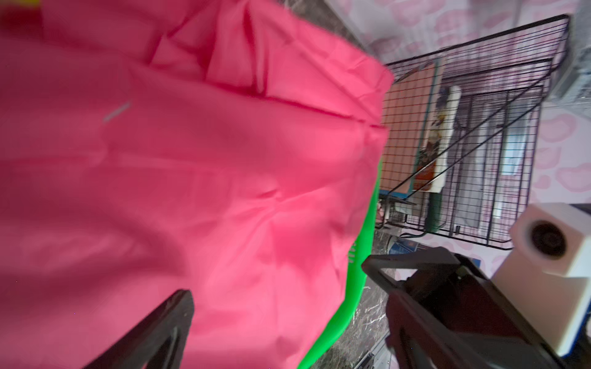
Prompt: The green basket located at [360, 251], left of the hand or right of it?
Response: right

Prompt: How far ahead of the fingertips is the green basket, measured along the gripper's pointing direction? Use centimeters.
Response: 13.7

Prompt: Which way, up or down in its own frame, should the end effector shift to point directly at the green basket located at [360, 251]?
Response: down

